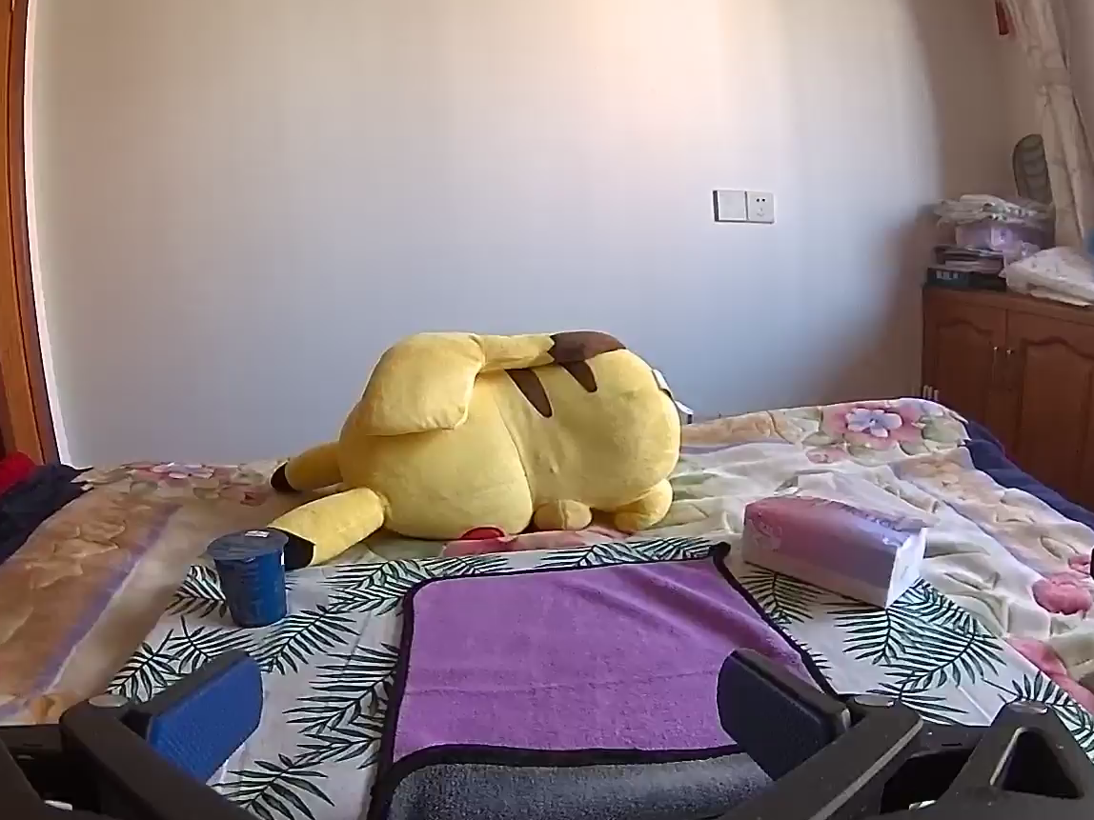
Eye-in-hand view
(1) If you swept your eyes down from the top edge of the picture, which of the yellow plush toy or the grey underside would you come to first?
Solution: The yellow plush toy
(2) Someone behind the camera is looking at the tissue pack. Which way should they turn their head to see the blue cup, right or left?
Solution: Left
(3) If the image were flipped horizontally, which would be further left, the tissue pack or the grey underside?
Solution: The tissue pack
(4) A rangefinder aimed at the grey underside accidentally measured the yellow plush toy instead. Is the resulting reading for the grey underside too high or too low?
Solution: Too high
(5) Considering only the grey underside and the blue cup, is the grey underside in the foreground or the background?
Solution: The foreground
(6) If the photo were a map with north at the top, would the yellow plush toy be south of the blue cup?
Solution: No
